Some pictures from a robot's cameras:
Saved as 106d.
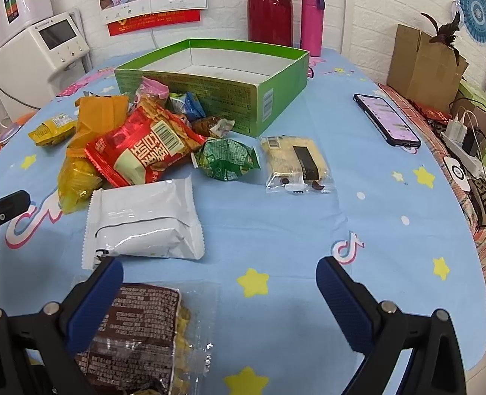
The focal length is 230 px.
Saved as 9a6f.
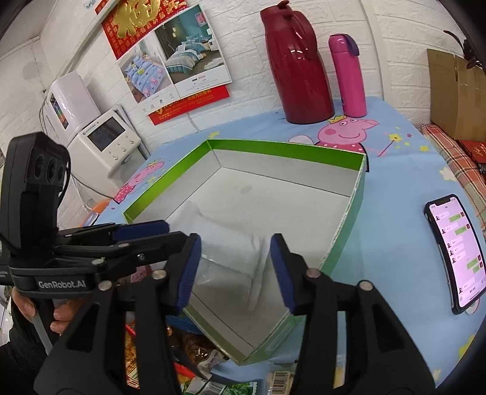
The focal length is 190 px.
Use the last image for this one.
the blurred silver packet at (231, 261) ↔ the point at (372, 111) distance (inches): 17.8
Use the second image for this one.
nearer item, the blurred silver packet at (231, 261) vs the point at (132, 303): point at (132, 303)
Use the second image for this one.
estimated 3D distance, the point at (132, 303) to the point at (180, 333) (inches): 4.7
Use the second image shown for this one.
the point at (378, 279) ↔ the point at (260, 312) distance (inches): 4.7
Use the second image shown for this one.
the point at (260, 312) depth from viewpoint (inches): 5.9
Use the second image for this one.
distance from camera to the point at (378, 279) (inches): 4.8
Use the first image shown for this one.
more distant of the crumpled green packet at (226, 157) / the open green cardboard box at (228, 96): open green cardboard box
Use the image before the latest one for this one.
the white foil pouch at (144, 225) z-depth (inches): 6.0
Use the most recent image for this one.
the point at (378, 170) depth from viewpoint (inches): 8.4
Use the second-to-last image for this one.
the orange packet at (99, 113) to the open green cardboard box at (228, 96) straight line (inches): 5.7
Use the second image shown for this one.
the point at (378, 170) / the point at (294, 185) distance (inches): 5.3
